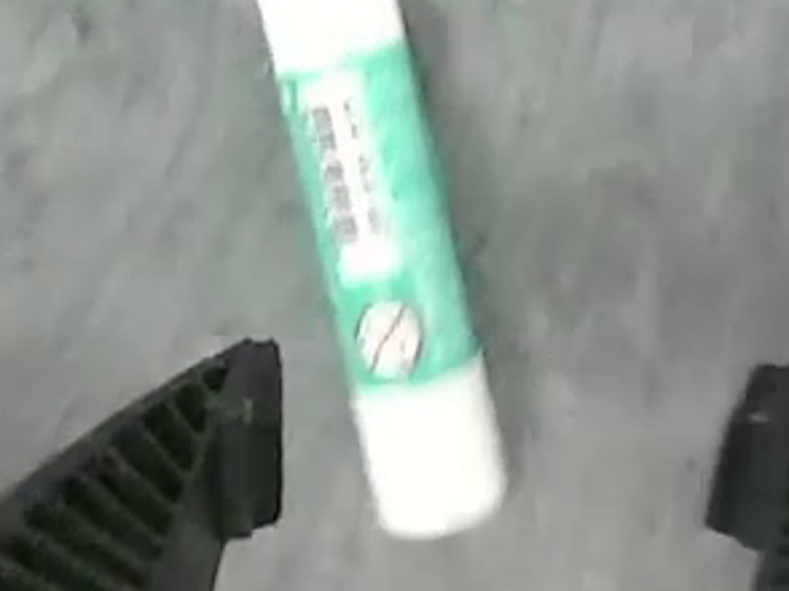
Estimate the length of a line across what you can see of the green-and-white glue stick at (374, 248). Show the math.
Physical size ~ 2.1 cm
Edges: (321, 261), (452, 231)
Apparent size = sqrt((452 - 321)**2 + (261 - 231)**2) = 134 px
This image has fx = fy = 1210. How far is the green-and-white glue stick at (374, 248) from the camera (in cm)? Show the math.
Distance = focal length * physical size / apparent size = 1210 * 2.1 / 134 = 19.0 cm
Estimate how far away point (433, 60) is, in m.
0.20
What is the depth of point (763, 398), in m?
0.12
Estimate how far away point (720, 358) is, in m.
0.20
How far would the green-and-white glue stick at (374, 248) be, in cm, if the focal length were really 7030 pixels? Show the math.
Distance = focal length * physical size / apparent size = 7030 * 2.1 / 134 = 110.2 cm
